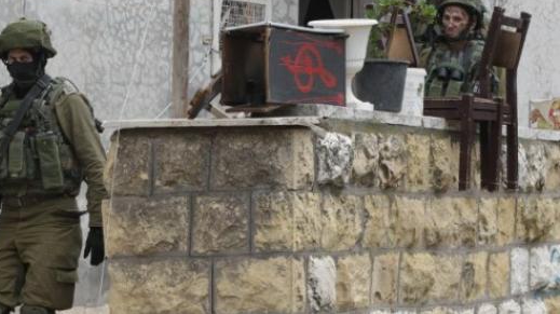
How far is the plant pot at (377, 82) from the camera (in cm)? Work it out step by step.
Endpoints: (352, 85), (404, 85)
Real span: about 23.2 cm
Apparent span = 404 - 352 = 52 px
Focal length: about 3090 px
Distance from the camera = focal length * real span / apparent span = 3090 * 23.2 / 52 = 1378.6 cm
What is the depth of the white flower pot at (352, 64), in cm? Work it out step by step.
Endpoints: (351, 18), (351, 108)
Real span: about 37.3 cm
Apparent span = 108 - 18 = 90 px
Distance from the camera = focal length * real span / apparent span = 3090 * 37.3 / 90 = 1280.6 cm
